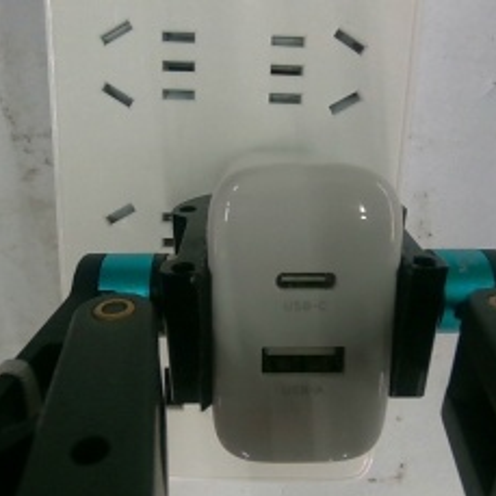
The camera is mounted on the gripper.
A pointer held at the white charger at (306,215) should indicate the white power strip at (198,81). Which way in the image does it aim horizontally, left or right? left
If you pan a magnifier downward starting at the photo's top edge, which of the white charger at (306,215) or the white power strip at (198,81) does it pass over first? the white power strip
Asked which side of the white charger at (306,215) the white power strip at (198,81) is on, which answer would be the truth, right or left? left
